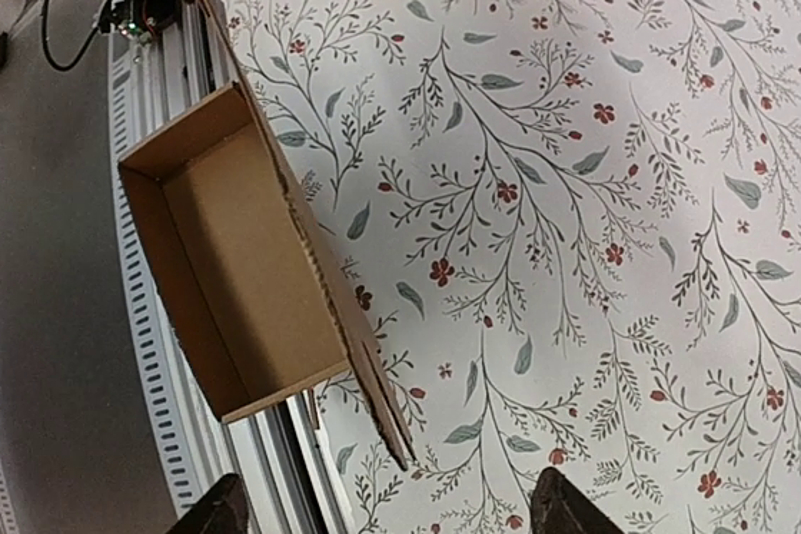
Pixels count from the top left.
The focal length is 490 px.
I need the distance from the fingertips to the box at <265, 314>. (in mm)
225
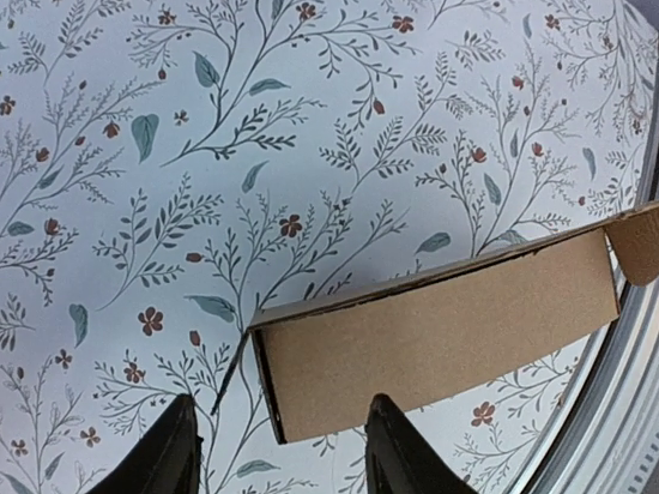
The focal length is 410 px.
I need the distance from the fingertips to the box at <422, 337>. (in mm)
79
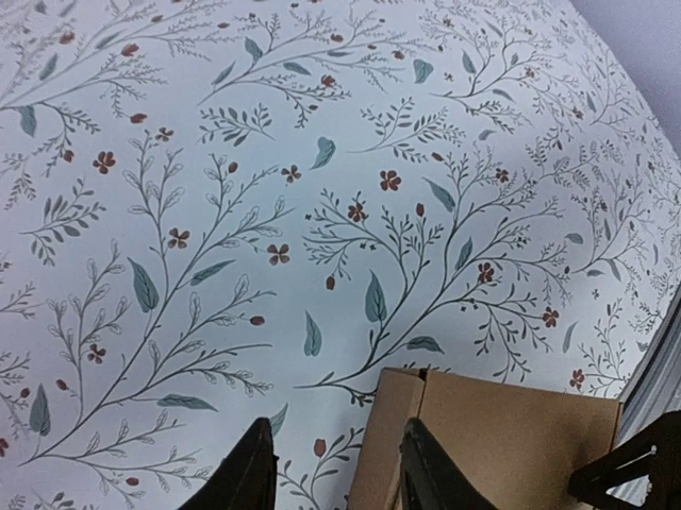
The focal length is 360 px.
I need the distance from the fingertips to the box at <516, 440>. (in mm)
133
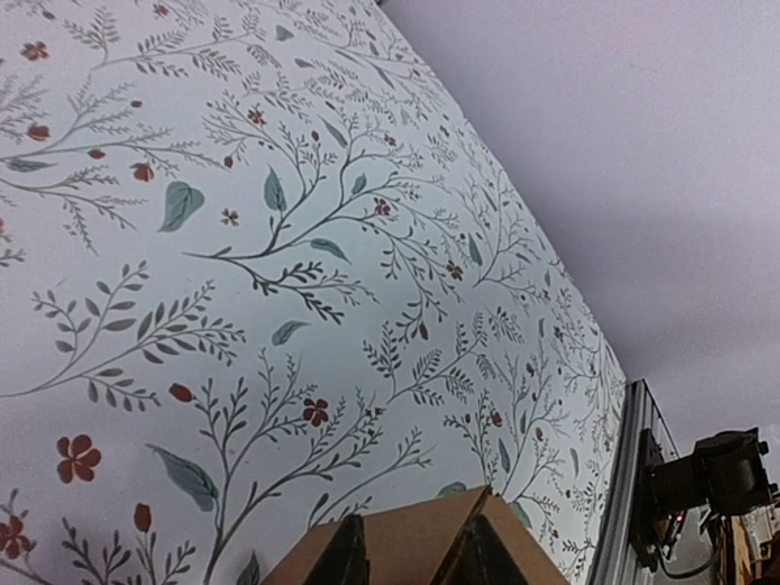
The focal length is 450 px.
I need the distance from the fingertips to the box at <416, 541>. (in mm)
14
